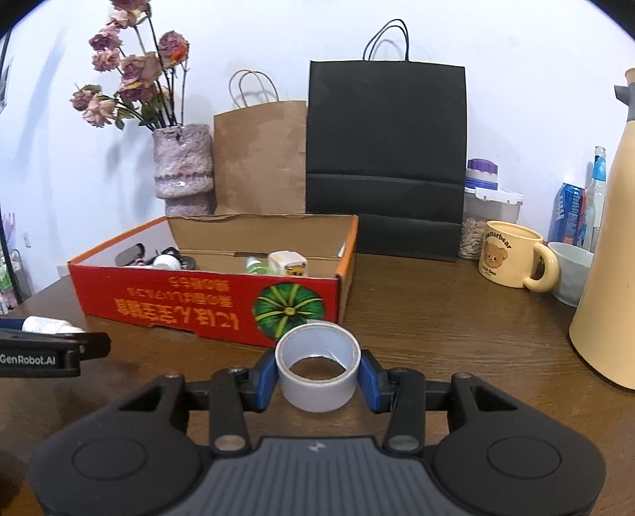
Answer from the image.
Ranking the white bowl at pixel (572, 266) and the jar at pixel (482, 210) by depth, the farther comes out as the jar.
Out of the bear mug at pixel (512, 258) and the brown paper bag at pixel (261, 158), closest to the camera is the bear mug.
Measured from the camera, the black paper bag at pixel (387, 158) is 412 mm away.
The surface at (392, 262) has a depth from the camera of 438 mm.
Looking at the surface at (458, 177) and the surface at (227, 318), what sits nearer the lens is the surface at (227, 318).
